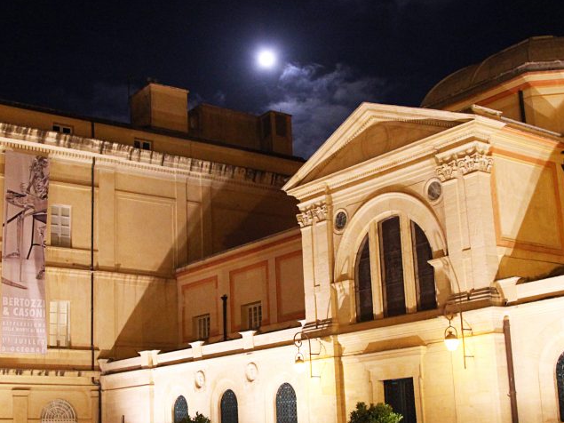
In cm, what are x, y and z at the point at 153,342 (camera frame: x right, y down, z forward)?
(-621, 632, 4262)

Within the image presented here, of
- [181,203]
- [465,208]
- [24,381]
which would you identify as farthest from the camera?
[181,203]

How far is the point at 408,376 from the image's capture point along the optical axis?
2667 centimetres

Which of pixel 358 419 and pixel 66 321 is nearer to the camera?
pixel 358 419

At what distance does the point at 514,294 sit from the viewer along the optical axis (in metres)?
24.4

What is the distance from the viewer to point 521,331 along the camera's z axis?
79.3 ft

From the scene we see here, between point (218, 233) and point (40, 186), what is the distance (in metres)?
10.2

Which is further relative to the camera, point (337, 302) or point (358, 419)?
point (337, 302)

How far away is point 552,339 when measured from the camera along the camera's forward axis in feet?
76.7

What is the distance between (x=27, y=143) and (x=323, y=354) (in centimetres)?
1864

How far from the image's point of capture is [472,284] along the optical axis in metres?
25.4

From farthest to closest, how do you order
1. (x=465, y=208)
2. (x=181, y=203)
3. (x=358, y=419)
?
(x=181, y=203), (x=465, y=208), (x=358, y=419)

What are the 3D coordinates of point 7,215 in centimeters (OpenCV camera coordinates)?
(-1210, 18, 3887)

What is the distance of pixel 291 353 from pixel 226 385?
419 centimetres

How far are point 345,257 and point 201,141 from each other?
781 inches

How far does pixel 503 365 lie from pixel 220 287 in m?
18.8

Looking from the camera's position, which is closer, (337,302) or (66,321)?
(337,302)

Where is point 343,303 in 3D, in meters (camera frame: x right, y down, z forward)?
(2.02, 3.05, 29.61)

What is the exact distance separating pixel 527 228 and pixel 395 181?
14.0 ft

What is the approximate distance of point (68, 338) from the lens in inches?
1577

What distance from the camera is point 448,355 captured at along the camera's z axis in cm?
2545

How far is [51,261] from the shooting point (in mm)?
40163

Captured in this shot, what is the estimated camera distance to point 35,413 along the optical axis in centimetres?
3790
